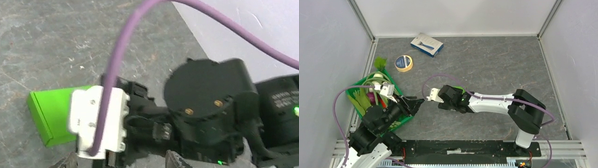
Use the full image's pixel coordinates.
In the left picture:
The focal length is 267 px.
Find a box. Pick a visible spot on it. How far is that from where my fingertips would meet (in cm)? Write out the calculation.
Where the fingertips would meet: at (119, 158), depth ~ 14.9 cm
Box: at (56, 115), depth ~ 40.0 cm
Forward = object depth - fingertip depth = 40.0 - 14.9 = 25.1 cm
Right of the fingertips ~ -10.0 cm
Down from the fingertips ~ -3.0 cm
Distance = sqrt(forward**2 + right**2 + down**2) = sqrt(25.1**2 + (-10.0)**2 + (-3.0)**2) = 27.2 cm
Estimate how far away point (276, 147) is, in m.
0.236
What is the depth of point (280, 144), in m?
0.234
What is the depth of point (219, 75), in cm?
20.4
